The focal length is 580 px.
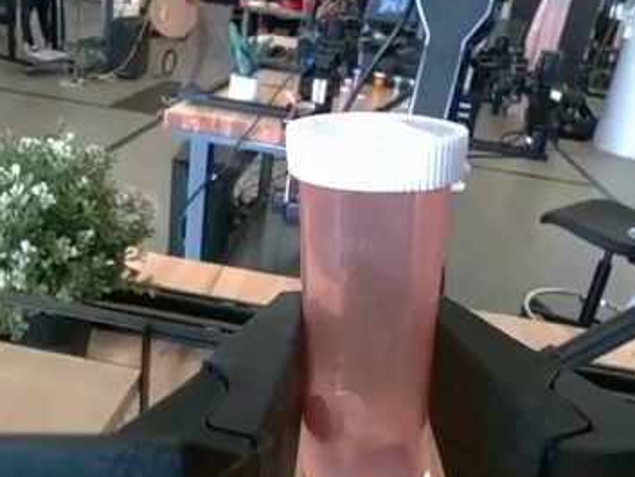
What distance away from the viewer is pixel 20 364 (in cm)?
32.1

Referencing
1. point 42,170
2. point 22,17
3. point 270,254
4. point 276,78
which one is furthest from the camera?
point 22,17

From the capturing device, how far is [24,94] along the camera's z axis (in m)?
4.687

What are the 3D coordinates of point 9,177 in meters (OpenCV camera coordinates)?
(-0.234, -0.047, 0.440)

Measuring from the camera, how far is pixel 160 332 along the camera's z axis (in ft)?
1.994

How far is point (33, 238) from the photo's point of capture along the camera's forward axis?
442 mm

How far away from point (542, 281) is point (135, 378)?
9.114ft

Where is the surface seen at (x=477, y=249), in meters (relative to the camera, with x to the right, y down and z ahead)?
(0.852, 0.056, 3.104)

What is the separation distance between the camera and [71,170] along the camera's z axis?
0.473 metres

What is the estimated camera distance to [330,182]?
0.083 m

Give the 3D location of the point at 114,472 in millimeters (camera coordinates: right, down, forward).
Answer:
(-12, 14, 35)

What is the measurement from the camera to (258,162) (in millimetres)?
2620

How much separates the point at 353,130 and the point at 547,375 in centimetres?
4.4

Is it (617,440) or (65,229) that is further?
(65,229)

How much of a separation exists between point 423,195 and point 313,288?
0.023 metres

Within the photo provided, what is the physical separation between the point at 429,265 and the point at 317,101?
54.35 inches

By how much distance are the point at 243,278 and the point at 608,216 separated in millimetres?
1664

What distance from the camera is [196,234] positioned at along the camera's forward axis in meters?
1.738

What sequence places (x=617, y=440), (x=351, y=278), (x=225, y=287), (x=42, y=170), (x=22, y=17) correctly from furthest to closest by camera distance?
(x=22, y=17), (x=225, y=287), (x=42, y=170), (x=351, y=278), (x=617, y=440)

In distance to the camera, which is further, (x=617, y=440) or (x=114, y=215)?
(x=114, y=215)

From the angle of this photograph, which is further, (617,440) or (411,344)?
(411,344)

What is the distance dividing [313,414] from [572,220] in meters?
2.037

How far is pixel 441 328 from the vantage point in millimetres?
91
